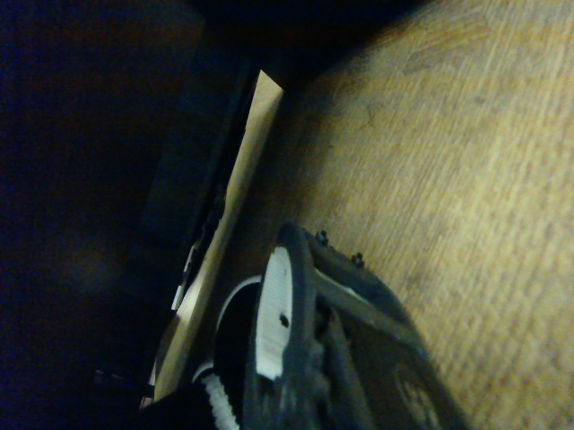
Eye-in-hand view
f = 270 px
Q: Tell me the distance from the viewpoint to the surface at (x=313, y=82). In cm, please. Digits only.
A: 20.1
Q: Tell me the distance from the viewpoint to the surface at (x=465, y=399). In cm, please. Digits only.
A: 4.7
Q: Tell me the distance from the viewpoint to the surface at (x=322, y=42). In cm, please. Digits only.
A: 17.4
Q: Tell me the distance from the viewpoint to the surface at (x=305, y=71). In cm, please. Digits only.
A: 22.0
